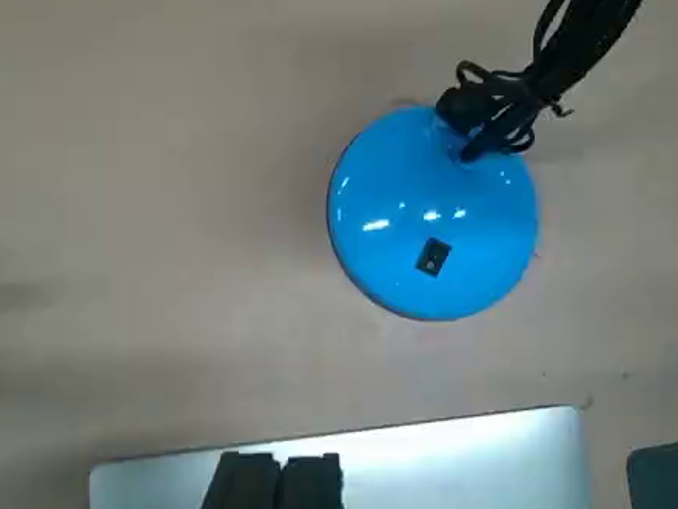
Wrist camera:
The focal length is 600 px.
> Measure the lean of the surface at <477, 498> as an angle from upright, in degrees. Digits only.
90
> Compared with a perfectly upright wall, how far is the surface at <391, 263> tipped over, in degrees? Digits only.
84
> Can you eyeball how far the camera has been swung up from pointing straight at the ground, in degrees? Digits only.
15
